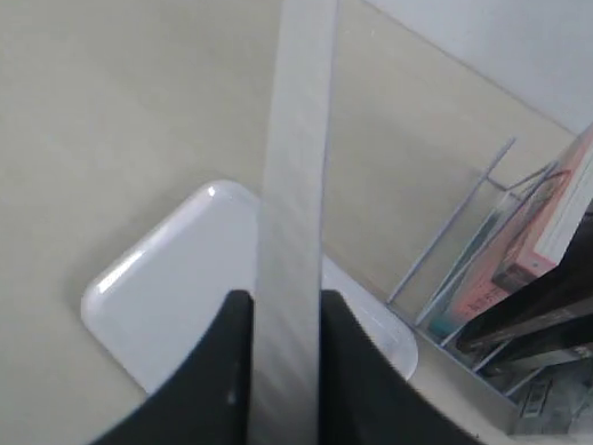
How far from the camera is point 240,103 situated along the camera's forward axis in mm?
624

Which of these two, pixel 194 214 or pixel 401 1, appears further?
pixel 401 1

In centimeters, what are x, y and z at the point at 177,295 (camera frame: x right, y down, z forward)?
(-11.0, 6.7, 52.5)

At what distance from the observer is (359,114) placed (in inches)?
24.88

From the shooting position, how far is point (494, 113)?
64.8cm

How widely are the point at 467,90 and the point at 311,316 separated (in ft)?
2.040

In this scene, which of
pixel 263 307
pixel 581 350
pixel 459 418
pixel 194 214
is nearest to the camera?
pixel 263 307

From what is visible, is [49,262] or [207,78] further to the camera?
[207,78]

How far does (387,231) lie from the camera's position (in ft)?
1.882

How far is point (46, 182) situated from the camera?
562 millimetres

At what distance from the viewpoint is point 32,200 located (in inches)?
21.75

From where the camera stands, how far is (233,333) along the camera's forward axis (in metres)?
0.097

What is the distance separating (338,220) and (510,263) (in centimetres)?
22.4

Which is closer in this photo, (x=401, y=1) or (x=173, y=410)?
(x=173, y=410)

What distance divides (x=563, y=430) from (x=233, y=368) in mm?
409

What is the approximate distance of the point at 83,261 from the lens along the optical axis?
0.532m

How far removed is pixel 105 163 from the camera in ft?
1.894

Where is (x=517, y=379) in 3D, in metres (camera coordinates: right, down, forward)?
(0.191, 0.135, 0.509)

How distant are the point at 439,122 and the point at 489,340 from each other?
0.870 feet

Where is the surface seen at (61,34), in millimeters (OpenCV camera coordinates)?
(-274, -218, 642)

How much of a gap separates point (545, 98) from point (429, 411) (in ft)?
2.093

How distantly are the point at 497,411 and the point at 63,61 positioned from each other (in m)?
0.570

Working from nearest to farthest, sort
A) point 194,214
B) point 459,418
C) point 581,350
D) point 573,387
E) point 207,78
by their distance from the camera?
point 581,350 → point 573,387 → point 459,418 → point 194,214 → point 207,78
